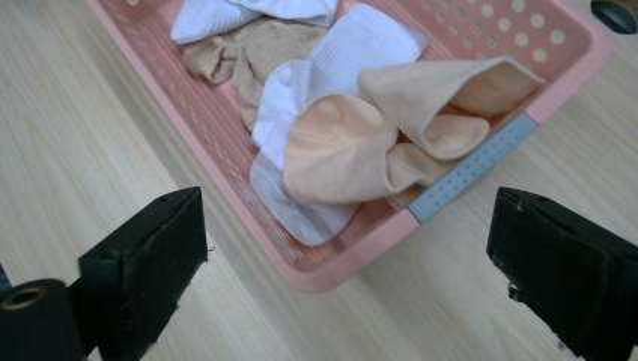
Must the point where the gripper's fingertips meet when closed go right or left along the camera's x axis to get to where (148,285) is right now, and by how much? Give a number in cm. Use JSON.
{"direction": "left", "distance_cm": 4.3}

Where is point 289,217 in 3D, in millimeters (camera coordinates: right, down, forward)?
(-19, 25, 227)

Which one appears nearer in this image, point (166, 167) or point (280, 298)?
point (280, 298)

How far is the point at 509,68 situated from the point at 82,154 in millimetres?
311

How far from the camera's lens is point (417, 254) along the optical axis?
229mm

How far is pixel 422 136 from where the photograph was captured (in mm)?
172

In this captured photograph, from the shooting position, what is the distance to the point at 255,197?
0.20m

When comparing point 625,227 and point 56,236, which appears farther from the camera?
point 56,236

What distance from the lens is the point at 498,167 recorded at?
0.24 meters

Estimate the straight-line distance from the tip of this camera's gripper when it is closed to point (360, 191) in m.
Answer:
0.08

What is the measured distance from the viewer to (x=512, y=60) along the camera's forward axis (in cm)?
17.0

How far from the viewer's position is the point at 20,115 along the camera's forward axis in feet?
0.91

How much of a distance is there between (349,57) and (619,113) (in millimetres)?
209

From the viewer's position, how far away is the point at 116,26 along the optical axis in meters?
0.20

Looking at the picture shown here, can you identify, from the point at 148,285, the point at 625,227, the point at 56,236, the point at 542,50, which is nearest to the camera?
the point at 148,285

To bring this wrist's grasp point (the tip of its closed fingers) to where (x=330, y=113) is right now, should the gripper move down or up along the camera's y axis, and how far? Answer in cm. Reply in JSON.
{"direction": "up", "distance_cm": 5.3}

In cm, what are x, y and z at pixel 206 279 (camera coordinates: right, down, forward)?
(-7.9, 7.0, 23.3)

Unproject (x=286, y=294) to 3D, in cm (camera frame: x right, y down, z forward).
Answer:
(-2.2, 7.9, 22.7)

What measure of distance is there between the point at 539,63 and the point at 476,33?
0.05 m

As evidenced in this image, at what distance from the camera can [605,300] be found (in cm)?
5.9

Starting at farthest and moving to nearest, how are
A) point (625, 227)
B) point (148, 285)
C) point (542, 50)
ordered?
point (625, 227) > point (542, 50) > point (148, 285)

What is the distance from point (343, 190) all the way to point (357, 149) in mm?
28

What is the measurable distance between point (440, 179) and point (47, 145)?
0.30m

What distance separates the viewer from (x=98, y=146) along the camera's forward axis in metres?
0.26

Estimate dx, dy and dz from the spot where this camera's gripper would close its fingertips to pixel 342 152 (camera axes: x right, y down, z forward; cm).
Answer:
(0.7, -2.7, 9.9)

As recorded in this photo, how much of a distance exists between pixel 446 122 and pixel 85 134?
279 mm
